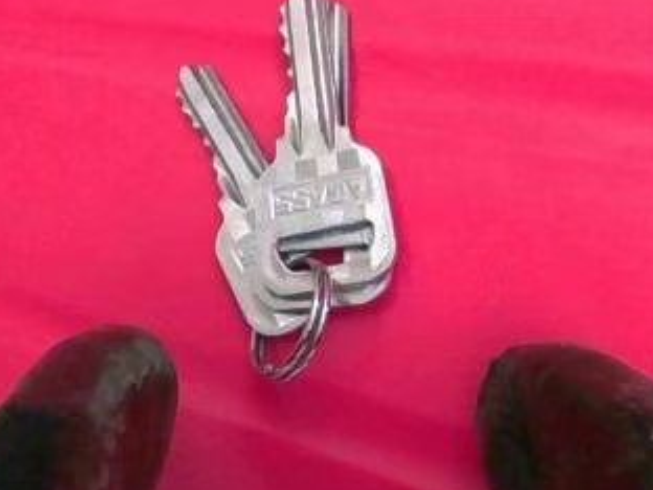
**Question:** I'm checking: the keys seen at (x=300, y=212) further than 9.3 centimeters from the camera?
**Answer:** Yes.

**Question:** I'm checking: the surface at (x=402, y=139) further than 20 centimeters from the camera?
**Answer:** No.

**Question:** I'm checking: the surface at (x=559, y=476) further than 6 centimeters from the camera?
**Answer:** Yes.

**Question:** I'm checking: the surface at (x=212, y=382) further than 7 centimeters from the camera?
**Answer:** Yes.

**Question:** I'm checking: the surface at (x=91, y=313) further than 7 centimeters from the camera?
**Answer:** Yes.

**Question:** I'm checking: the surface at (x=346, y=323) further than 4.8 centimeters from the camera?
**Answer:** Yes.

